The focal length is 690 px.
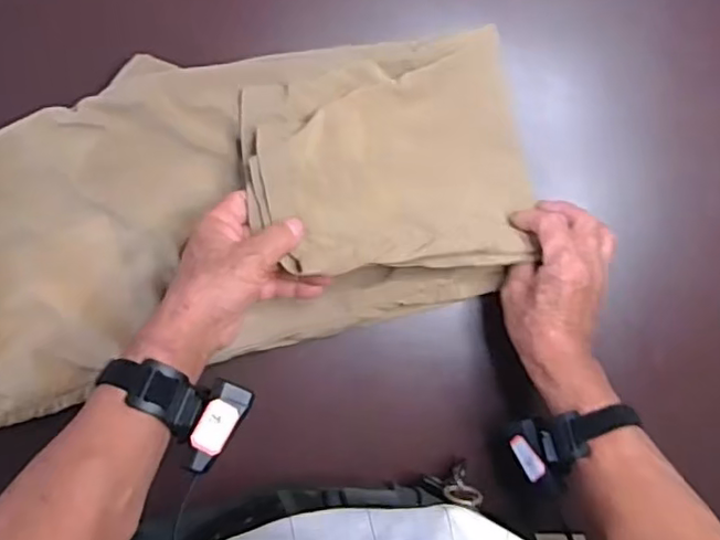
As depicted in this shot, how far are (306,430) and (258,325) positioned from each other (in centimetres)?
10.5

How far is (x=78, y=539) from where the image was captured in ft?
1.319

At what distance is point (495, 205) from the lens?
24.17 inches

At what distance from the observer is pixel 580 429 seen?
20.59 inches

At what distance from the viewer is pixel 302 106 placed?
1.958ft

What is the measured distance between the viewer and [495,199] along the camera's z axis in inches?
24.23

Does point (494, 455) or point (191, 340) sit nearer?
point (191, 340)

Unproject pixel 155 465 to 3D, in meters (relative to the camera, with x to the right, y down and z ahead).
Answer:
(-0.145, 0.138, 0.474)

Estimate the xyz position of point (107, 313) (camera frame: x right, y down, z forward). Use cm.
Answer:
(-21.9, 3.8, 59.3)

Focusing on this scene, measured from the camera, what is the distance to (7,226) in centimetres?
57.9

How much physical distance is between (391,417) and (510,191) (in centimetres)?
23.3

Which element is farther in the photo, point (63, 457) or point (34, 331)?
point (34, 331)

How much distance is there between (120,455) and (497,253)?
0.333 metres

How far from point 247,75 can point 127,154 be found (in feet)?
0.400

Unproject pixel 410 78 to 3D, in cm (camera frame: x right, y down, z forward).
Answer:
(4.2, -16.1, 60.2)

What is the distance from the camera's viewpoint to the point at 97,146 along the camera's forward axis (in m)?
0.587

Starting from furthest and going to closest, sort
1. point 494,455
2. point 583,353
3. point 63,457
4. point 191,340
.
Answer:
point 494,455, point 583,353, point 191,340, point 63,457

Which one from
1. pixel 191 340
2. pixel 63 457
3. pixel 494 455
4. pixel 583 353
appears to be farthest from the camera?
pixel 494 455

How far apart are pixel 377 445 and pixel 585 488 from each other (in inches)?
7.61

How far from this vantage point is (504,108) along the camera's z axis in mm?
626

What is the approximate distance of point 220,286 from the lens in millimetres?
500

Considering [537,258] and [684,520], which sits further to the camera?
[537,258]

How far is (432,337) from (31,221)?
365 millimetres
